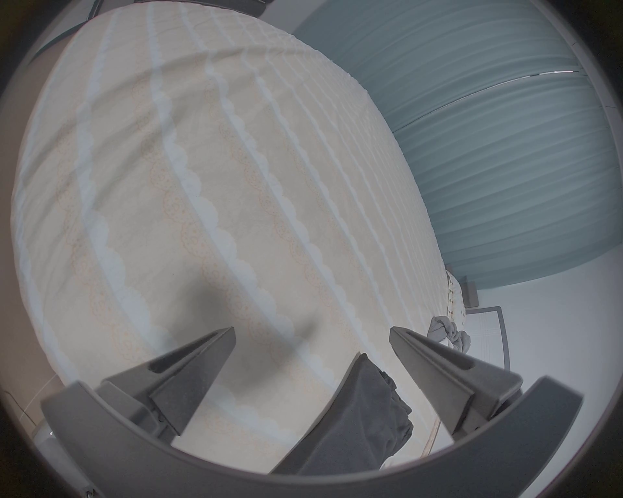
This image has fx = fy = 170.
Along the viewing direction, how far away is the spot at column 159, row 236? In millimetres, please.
90 mm
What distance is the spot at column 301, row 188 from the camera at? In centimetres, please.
19.5 cm
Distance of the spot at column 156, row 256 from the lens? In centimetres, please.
8.7 cm
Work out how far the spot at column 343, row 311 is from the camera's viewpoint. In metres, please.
0.198 m
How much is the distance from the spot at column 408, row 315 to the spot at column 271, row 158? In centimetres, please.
41.8 cm
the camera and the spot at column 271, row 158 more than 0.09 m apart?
yep
